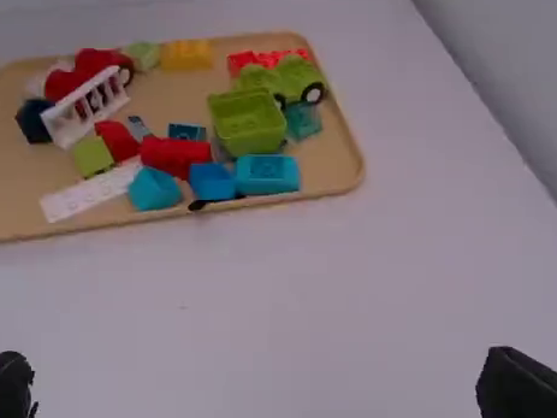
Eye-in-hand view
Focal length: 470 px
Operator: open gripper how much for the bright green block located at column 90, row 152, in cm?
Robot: 3.1cm
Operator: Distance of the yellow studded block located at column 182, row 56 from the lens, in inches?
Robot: 21.7in
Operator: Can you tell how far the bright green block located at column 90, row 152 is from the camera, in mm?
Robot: 442mm
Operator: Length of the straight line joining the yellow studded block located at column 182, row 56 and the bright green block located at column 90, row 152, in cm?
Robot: 17.9cm
